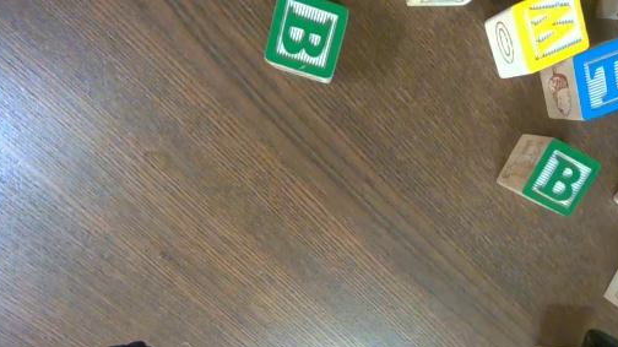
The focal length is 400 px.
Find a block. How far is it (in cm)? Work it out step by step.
Position in the image: (310, 20)
Edges: (272, 28), (339, 45)
Apparent size = sqrt((339 - 272)^2 + (45 - 28)^2) = 69 px
True size ≈ 2.9 cm
Distance = focal length * true size / apparent size = 400 * 2.9 / 69 = 16.8 cm
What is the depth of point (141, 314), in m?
0.232
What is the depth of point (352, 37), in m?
0.198
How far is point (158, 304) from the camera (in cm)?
23.1
